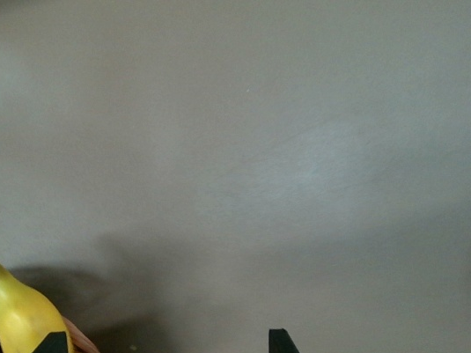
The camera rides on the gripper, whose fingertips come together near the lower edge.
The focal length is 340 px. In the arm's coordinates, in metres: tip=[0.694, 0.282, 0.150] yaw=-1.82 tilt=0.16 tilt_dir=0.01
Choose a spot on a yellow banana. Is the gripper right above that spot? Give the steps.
Yellow banana: at (25, 316)
Where the gripper would land: (185, 284)
Offset right in the picture ≈ -0.090 m
Offset up in the picture ≈ 0.000 m
Picture right, in the arm's axes = (cos(yaw), sin(yaw)) = (cos(-1.82), sin(-1.82)) = (-0.247, -0.969)
Picture up, in the arm's axes = (-sin(yaw), cos(yaw)) = (0.969, -0.247)
Move = offset right × picture right + offset up × picture up = -0.090 × (-0.247, -0.969) + 0.000 × (0.969, -0.247) = (0.022, 0.087) m
Goal = tip + move = (0.694, 0.282) + (0.022, 0.087) = (0.716, 0.369) m
Distance to move = √(0.022² + 0.087²) = 0.090 m
Lined up (within 0.02 m)? 0.090 ≥ 0.02, so no
